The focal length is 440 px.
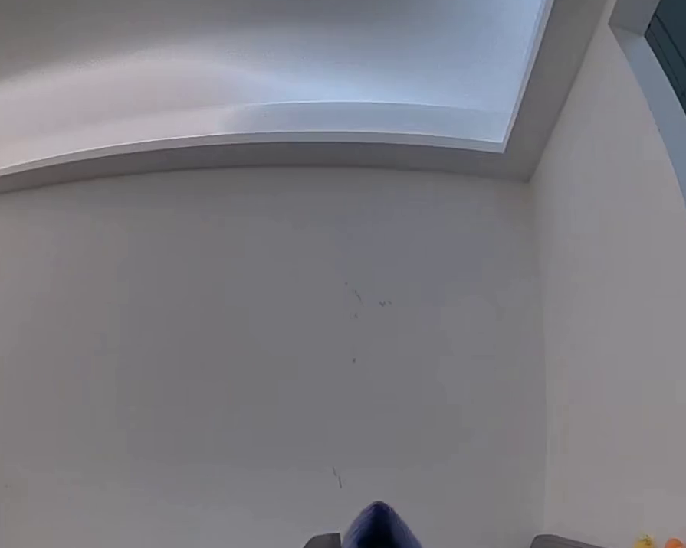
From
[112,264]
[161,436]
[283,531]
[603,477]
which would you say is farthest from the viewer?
[112,264]

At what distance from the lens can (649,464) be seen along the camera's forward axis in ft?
2.270

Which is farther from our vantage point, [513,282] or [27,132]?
[27,132]

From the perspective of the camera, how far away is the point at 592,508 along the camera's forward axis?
2.870ft

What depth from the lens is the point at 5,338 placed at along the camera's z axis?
159.6 cm

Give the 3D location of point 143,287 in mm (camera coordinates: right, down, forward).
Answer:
(-805, 32, 1655)

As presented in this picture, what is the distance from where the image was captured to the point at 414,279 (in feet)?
5.216

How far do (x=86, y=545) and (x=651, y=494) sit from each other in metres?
1.728

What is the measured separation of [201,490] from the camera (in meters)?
1.257

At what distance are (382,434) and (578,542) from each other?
68.9 cm

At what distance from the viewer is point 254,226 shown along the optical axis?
5.758ft

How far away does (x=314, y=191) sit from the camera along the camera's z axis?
182.2cm

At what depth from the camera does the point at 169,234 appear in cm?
177.2

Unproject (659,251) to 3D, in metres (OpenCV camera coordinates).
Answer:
(0.691, -0.081, 0.801)

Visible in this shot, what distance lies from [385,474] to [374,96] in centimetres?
149.3

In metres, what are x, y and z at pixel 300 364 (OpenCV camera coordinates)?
(-0.147, 0.307, 1.456)

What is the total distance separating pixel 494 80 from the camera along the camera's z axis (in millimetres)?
1670

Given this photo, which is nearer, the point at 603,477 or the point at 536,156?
the point at 603,477

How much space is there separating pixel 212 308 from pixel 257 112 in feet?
2.942

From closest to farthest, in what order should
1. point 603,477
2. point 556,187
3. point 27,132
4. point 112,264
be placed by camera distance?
point 603,477 → point 556,187 → point 112,264 → point 27,132

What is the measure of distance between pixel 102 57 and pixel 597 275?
2.170 metres

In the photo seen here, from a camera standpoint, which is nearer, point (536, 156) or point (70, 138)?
point (536, 156)

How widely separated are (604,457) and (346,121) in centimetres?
153.4
